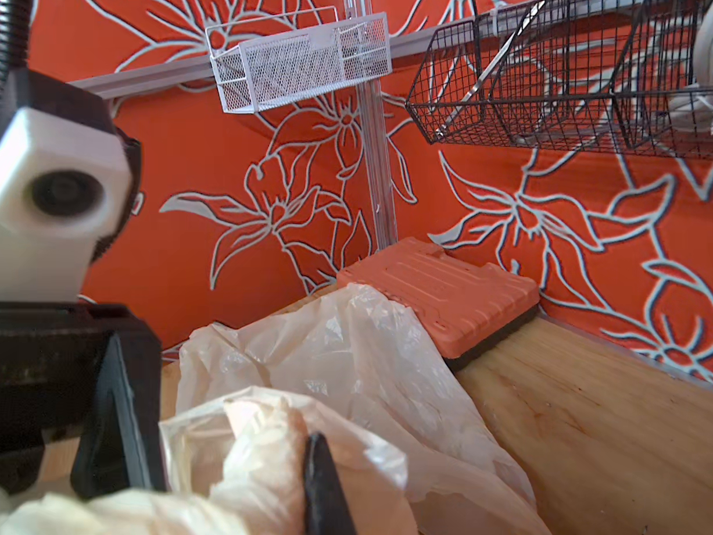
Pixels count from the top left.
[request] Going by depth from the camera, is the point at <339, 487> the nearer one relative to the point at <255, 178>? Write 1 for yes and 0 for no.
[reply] 1
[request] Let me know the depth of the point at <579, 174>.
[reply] approximately 542 mm
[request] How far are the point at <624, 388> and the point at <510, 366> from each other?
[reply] approximately 115 mm
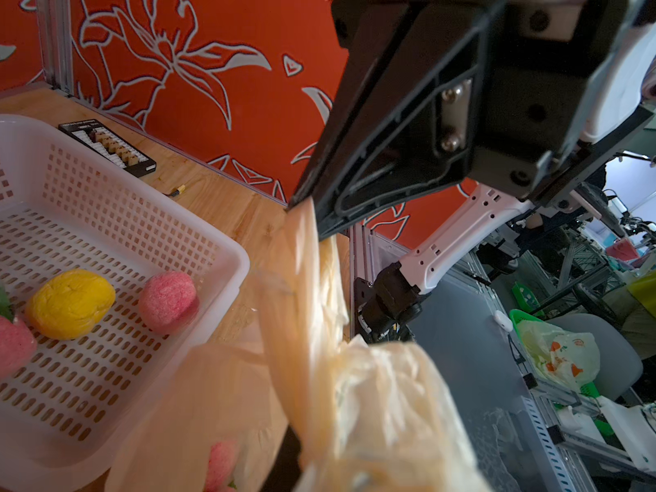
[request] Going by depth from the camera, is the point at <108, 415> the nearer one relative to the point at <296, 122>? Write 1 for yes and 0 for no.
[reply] 1
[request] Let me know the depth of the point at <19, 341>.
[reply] approximately 248 mm
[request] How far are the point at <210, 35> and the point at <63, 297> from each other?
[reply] approximately 526 mm
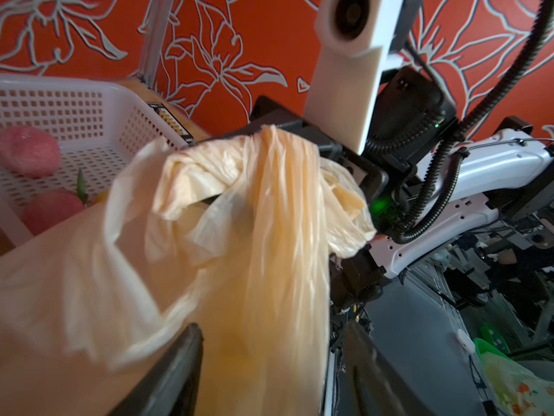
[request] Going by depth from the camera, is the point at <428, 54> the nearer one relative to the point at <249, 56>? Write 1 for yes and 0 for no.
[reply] 1
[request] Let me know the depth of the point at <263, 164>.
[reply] approximately 101 mm
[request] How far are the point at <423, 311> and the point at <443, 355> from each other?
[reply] approximately 112 mm
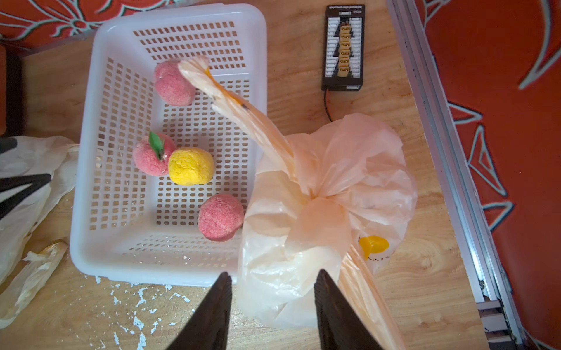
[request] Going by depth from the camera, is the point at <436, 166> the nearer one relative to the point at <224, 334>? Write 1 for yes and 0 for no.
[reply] 0
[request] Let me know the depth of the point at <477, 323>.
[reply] approximately 291 mm
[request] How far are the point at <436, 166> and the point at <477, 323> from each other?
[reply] approximately 225 mm
